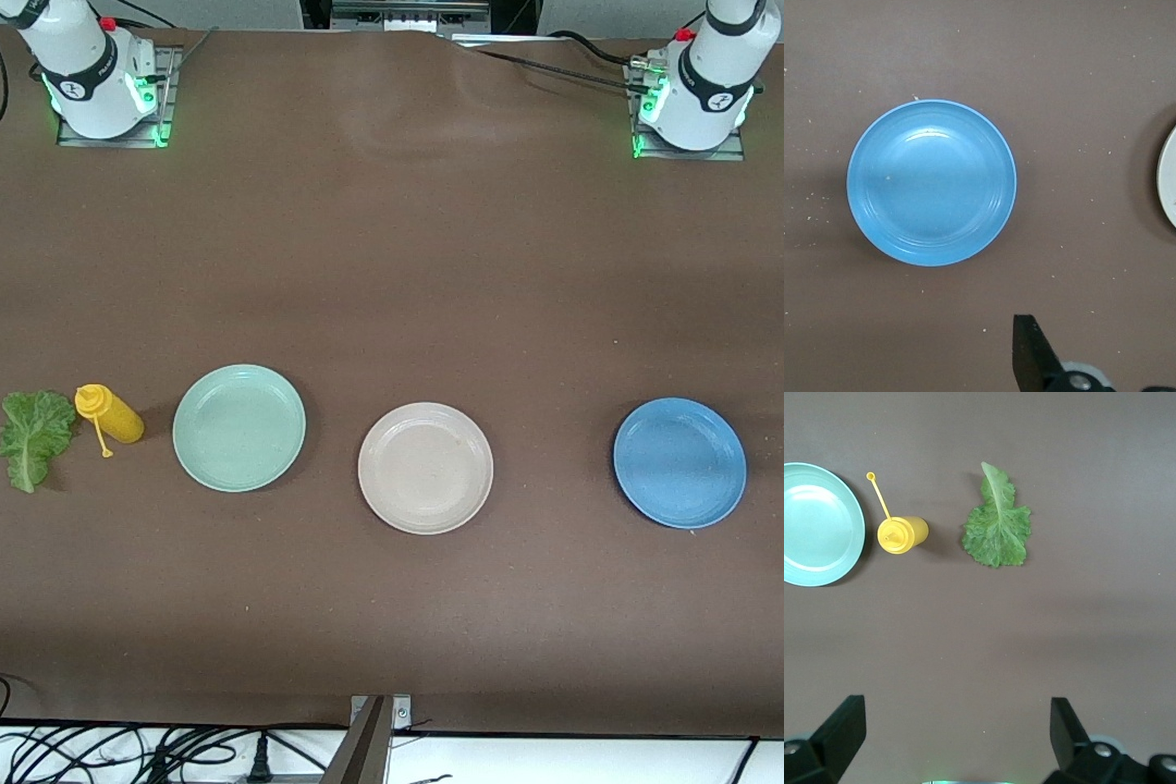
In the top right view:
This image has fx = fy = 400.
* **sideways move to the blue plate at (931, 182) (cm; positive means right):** 2.2
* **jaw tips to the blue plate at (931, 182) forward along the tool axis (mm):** 325
